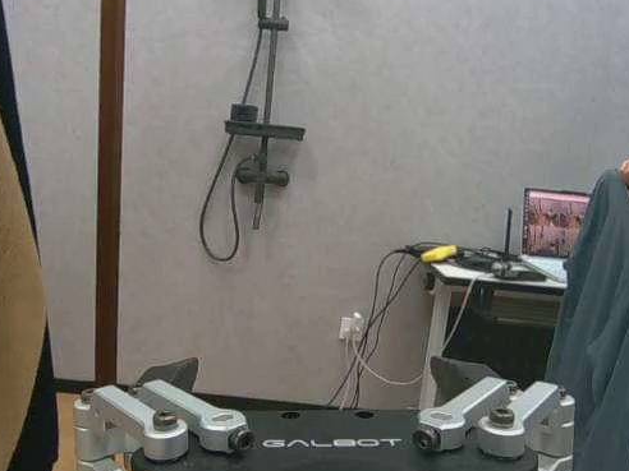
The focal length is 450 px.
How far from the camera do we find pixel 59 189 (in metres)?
1.667

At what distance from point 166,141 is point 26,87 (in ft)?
1.855

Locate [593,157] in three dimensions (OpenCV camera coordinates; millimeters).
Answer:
(1041, -290, 1766)

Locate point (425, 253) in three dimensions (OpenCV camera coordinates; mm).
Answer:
(360, 61, 1514)

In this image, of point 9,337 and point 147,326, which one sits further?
point 147,326

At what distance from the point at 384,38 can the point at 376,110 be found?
0.837ft

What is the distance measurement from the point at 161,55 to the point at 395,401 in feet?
5.370

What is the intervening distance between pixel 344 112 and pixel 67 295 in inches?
51.71

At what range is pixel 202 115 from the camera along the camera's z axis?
65.69 inches

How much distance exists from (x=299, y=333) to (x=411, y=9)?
4.225 ft

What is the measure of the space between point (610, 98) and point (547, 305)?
2.888 ft

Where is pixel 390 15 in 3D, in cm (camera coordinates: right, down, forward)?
(27.1, -79.5, 166.3)

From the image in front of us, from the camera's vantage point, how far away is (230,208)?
172.0cm

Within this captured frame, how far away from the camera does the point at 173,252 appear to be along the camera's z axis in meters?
1.729

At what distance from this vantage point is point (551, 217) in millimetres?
1598

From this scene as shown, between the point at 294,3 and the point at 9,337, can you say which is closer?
the point at 9,337

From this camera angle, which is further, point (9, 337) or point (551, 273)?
point (551, 273)

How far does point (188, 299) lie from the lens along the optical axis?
1758mm

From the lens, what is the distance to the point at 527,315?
4.539ft

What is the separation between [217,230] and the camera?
1728mm

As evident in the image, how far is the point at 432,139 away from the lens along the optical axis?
172.8 centimetres
